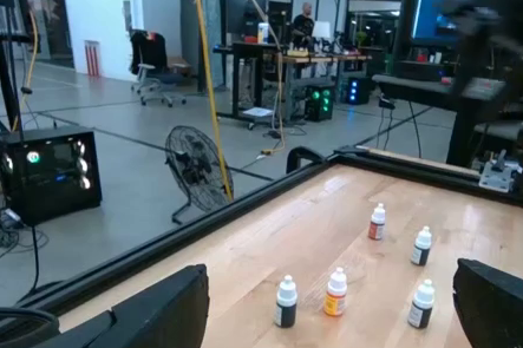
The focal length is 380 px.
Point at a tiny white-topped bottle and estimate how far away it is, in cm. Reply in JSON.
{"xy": [423, 243], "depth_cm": 45.9}
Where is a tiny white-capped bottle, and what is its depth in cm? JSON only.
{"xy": [286, 290], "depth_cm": 34.0}
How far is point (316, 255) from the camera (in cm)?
47.5
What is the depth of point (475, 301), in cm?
9.4
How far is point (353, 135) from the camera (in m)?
3.619
